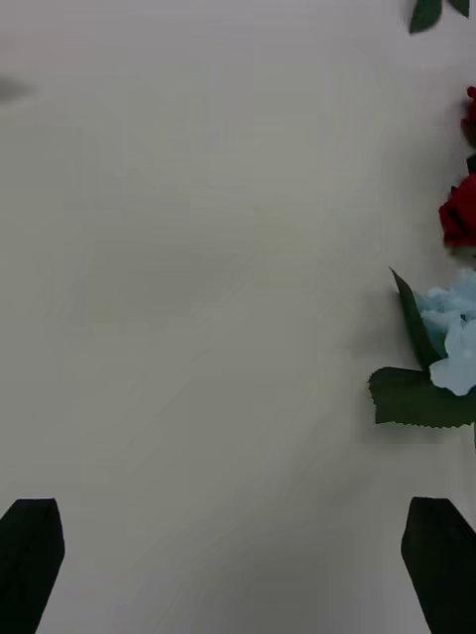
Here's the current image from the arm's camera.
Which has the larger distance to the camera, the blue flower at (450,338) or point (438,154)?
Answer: I think point (438,154).
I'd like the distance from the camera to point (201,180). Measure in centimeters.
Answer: It's about 30.4 centimeters away.
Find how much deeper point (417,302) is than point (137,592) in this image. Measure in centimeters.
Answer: My estimate is 7.7 centimeters.
